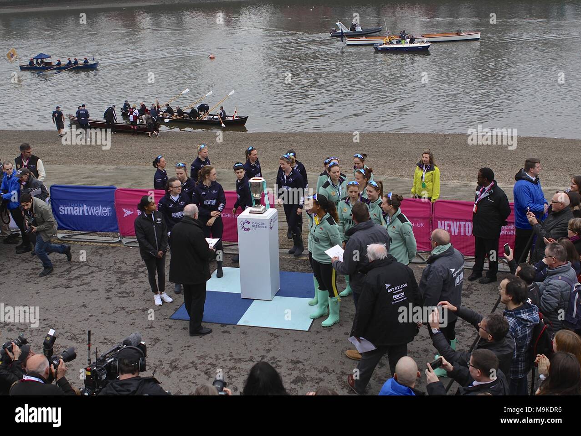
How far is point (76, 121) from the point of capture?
3454 cm

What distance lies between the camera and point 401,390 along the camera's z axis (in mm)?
4597

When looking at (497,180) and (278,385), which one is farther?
(497,180)

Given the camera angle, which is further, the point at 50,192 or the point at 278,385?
the point at 50,192

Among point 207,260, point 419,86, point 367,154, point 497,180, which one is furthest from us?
point 419,86

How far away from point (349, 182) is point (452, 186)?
8.15 metres

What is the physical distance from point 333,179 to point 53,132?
97.7 ft

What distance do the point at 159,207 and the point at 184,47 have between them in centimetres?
5896

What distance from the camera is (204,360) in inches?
290

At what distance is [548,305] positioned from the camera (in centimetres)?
624

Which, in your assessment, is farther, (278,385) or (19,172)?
(19,172)

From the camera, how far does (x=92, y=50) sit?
64.5 metres

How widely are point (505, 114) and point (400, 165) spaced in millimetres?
17032

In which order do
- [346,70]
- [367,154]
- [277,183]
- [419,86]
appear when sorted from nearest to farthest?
[277,183] → [367,154] → [419,86] → [346,70]

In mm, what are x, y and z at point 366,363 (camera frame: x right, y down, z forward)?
(866, 1667, 6308)

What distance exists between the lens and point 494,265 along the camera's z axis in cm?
911

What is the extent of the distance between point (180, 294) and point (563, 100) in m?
35.7

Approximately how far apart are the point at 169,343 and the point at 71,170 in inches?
499

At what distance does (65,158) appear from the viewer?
935 inches

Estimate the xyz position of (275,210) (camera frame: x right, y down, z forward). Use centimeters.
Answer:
(-25, -13, 903)

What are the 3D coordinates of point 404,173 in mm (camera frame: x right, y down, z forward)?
(3983, -1547, 19187)

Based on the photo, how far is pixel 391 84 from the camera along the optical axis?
145ft

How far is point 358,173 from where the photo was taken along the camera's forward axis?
360 inches
